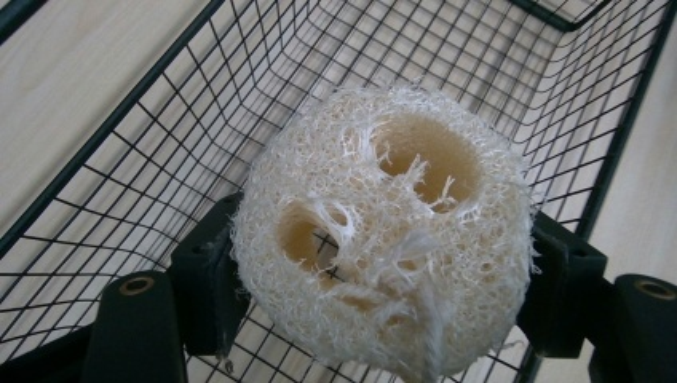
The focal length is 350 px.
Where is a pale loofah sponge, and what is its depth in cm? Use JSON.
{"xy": [414, 296], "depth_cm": 6.2}
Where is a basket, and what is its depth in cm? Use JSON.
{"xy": [543, 64], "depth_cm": 22.1}
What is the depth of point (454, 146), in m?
0.07
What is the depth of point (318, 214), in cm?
6.7
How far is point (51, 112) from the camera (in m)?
0.18
